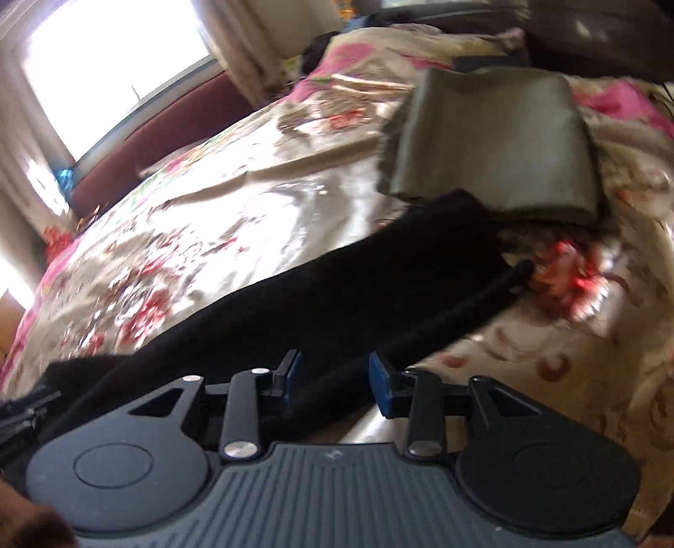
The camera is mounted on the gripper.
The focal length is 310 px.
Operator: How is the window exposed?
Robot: The window is overexposed and looks bright white.
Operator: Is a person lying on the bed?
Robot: No, nobody is.
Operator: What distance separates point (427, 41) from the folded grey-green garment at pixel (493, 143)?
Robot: 602 millimetres.
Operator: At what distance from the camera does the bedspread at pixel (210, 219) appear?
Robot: 497 millimetres.
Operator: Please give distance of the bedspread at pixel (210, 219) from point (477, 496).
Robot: 530 millimetres.
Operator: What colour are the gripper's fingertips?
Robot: Blue
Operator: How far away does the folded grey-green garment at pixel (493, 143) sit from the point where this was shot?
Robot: 217 millimetres.
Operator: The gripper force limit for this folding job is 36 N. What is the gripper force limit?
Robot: 36 N
